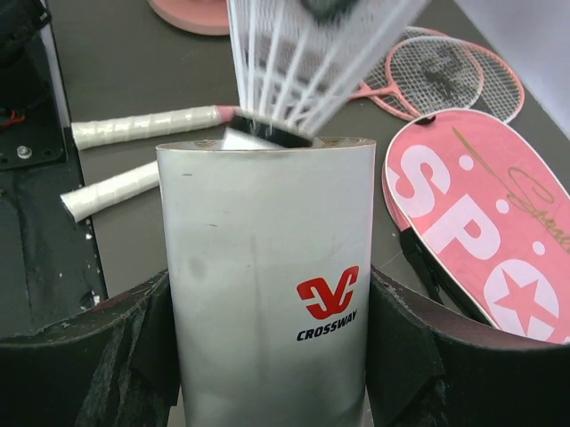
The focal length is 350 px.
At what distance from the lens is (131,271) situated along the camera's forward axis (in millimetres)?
345

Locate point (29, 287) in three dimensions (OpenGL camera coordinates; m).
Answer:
(-0.235, -0.066, -0.318)

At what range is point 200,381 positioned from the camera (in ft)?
0.32

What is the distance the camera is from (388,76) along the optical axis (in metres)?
0.52

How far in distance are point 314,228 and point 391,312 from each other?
33 mm

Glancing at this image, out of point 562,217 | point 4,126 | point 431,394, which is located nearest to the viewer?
point 431,394

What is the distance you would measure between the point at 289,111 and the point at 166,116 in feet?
1.16

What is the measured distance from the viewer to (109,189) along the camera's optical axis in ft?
1.16

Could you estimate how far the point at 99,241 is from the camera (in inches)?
13.82

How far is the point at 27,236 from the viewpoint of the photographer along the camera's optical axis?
13.26 inches

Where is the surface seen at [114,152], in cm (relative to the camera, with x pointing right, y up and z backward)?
(-19.5, 7.3, -39.7)

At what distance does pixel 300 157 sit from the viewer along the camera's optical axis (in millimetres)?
75

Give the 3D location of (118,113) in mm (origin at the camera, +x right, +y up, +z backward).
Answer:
(-202, 126, -422)

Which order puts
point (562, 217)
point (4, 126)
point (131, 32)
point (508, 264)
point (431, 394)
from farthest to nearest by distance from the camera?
point (131, 32)
point (562, 217)
point (508, 264)
point (4, 126)
point (431, 394)

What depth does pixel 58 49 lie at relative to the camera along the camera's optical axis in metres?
0.45

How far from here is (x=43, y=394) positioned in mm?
56

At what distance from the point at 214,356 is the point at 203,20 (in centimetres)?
51.2

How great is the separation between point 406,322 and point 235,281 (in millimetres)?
42

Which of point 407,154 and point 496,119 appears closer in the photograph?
point 407,154

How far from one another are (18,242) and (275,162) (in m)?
0.36

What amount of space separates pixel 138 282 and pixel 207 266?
292 millimetres

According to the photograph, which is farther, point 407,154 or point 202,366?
point 407,154

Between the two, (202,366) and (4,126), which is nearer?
(202,366)
